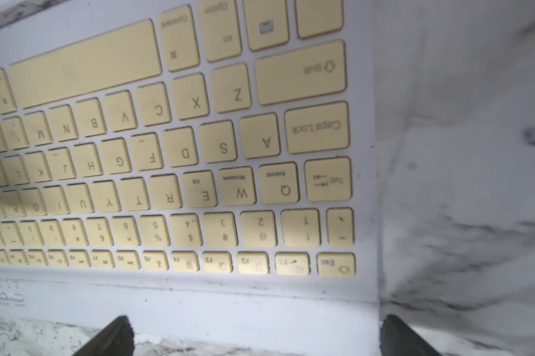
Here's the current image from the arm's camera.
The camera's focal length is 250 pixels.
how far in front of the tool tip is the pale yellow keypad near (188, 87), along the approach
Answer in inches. ~1.6 in
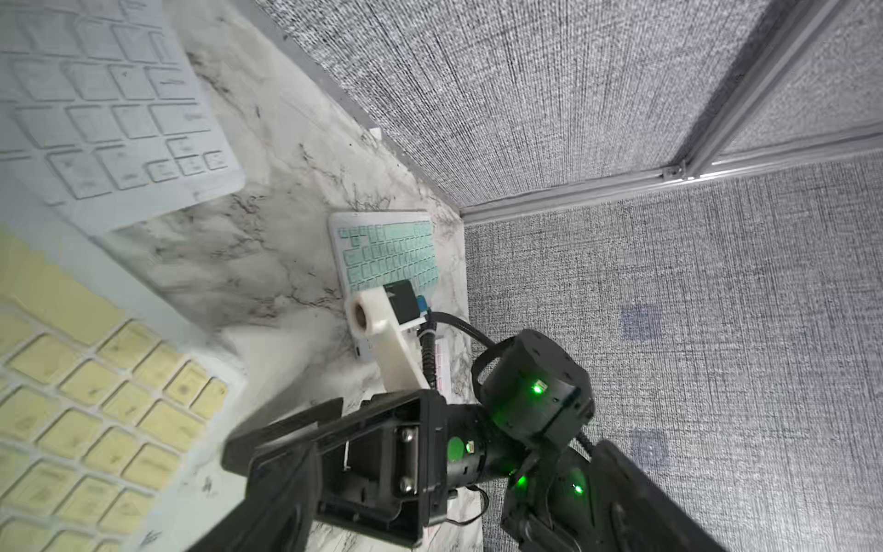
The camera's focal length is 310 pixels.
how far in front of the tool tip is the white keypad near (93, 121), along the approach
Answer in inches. ~4.0 in
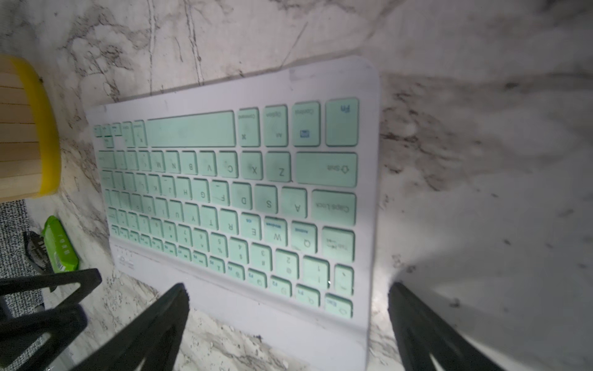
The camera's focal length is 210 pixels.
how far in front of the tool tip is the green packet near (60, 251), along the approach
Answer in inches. ~5.2 in
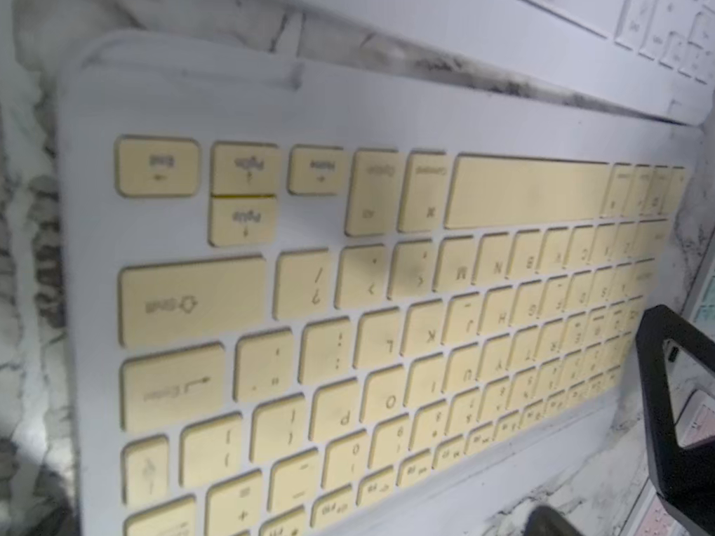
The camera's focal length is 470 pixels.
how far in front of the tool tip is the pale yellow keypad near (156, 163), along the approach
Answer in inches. ~0.6 in
